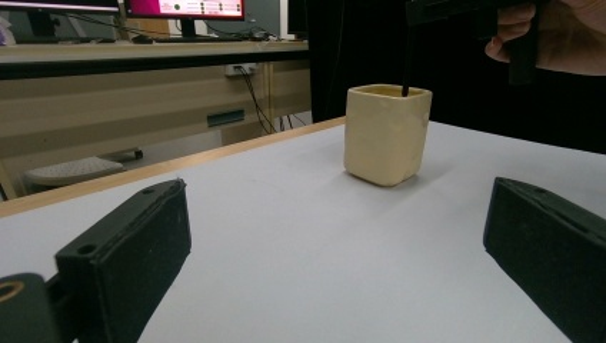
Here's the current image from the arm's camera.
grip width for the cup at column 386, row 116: 9.7 cm
